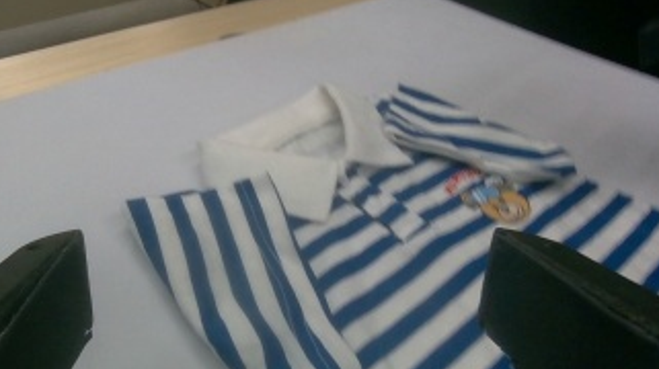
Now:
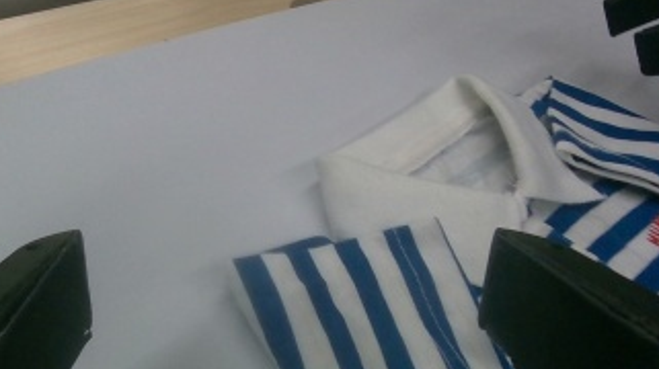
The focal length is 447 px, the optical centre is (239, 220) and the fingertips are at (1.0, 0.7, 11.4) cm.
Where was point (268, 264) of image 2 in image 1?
[149, 202]
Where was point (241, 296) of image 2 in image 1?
[128, 222]
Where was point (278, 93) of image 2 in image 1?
[187, 100]
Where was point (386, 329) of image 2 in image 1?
[226, 240]
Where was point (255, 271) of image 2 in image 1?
[139, 206]
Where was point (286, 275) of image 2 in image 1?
[160, 208]
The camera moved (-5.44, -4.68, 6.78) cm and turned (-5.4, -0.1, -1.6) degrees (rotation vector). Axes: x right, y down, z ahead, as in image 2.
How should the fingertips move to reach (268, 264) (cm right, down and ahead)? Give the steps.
Same point in image 1: (149, 202)
Lens distortion: small
With the camera's turn undone = (149, 202) rotated by (5.4, 0.1, 1.6) degrees = (150, 157)
Disparity in x = 150 − 268 = -118 px
Pixels from centre = 150 − 239 = -89 px
Depth = (focal length × move right − pixels from centre × move ahead) / disparity = (447 × (-5.44) − (-89) × 6.78) / (-118) = (-2431.68 − (-603.42)) / (-118) = -1828.26 / (-118) = 15.5 cm
Right of the camera = (x − centre x) × depth / focal length = (268 − 239) × 15.5 / 447 = 1.0 cm
Down from the camera = (y − centre y) × depth / focal length = (264 − 220) × 15.5 / 447 = 1.5 cm
Offset = (right, down, depth) − fingertips = (1.0, 1.5, 15.5) − (1.0, 0.7, 11.4) = (0.0, 0.8, 4.1) cm
Between the fingers? no
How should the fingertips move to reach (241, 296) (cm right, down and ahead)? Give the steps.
Same point in image 1: (128, 222)
Lens distortion: small
With the camera's turn undone = (128, 222) rotated by (5.4, 0.1, 1.6) degrees = (129, 177)
Disparity in y = 177 − 296 = -119 px
Pixels from centre = 177 − 220 = -43 px
Depth = (focal length × move down − pixels from centre × move ahead) / disparity = (447 × (-4.68) − (-43) × 6.78) / (-119) = (-2091.96 − (-291.54)) / (-119) = -1800.42 / (-119) = 15.1 cm
Right of the camera = (x − centre x) × depth / focal length = (241 − 239) × 15.1 / 447 = 0.1 cm
Down from the camera = (y − centre y) × depth / focal length = (296 − 220) × 15.1 / 447 = 2.6 cm
Offset = (right, down, depth) − fingertips = (0.1, 2.6, 15.1) − (1.0, 0.7, 11.4) = (-0.9, 1.9, 3.7) cm
Between the fingers? no
